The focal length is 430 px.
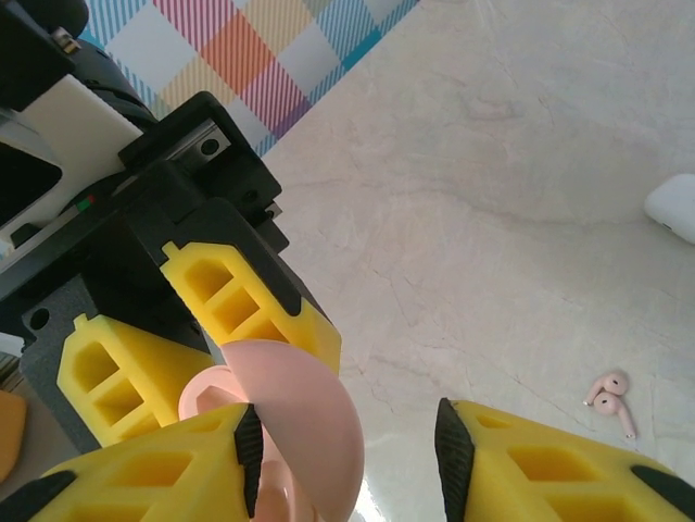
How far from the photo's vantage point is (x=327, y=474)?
0.293 ft

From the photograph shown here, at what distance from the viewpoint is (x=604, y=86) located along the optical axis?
1.430 feet

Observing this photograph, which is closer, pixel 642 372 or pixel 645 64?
pixel 642 372

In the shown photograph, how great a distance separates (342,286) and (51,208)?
37.6cm

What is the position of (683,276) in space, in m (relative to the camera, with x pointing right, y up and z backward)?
(0.260, -0.011, -0.322)

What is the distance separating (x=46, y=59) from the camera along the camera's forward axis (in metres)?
0.083

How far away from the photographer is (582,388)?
32.2 cm

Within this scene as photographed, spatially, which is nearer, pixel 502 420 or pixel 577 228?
pixel 502 420

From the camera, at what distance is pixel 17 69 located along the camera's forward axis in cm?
8.2

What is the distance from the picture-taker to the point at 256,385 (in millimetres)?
90

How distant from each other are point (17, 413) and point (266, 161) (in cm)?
57.3

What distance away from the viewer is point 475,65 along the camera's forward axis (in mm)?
549

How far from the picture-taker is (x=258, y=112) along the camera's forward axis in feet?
2.386

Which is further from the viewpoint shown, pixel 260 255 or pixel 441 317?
pixel 441 317

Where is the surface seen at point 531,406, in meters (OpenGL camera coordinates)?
(0.149, -0.113, -0.335)

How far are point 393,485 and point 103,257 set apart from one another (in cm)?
32.2

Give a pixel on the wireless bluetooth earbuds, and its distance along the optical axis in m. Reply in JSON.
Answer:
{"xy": [610, 401], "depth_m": 0.301}

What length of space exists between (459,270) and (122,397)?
35.8 cm
